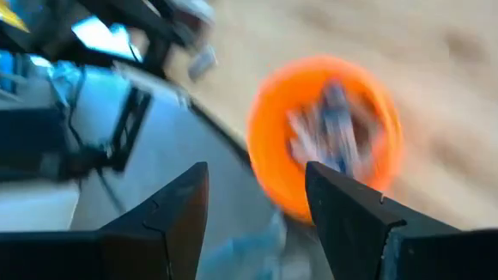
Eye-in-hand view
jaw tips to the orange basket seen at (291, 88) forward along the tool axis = 21.8 centimetres
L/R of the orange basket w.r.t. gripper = Right
